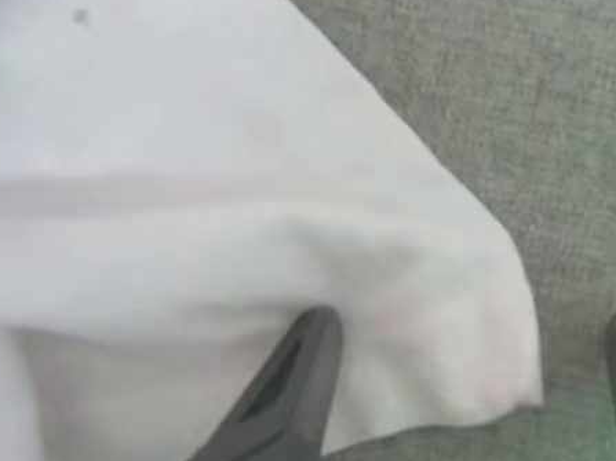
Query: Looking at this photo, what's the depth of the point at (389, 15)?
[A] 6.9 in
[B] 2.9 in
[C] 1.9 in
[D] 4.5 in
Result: D
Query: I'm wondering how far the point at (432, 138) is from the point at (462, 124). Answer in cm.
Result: 0.6 cm
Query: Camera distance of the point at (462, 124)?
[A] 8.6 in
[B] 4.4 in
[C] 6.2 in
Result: B
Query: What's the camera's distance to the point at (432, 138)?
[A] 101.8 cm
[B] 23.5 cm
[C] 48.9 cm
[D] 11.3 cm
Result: D
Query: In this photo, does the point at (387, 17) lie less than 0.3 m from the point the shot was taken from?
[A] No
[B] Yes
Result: B
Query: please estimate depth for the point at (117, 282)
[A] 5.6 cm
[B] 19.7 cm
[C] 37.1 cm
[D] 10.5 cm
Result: D
